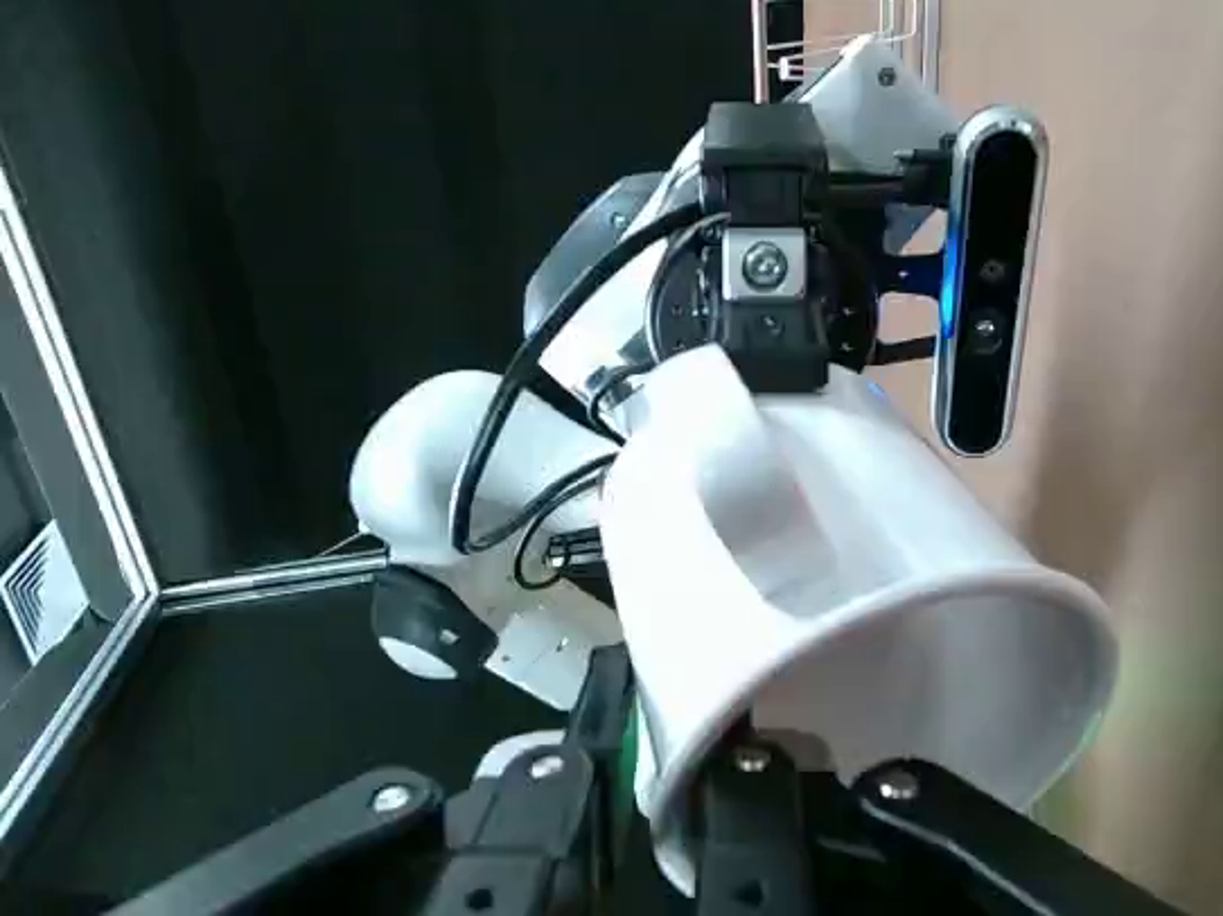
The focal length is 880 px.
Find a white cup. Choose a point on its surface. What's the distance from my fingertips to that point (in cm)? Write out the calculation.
Where the fingertips would meet: pixel (677, 684), depth: about 15.6 cm
White cup: pixel (815, 578), depth: about 17.1 cm
Forward = object depth - fingertip depth = 17.1 - 15.6 = 1.5 cm
Right of the fingertips: about 2.6 cm
Down from the fingertips: about -1.5 cm
Distance = sqrt(forward^2 + right^2 + down^2) = sqrt(1.5^2 + 2.6^2 + (-1.5)^2) = 3.4 cm
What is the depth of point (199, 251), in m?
1.321
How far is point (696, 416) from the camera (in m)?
0.217
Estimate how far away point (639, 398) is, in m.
0.256
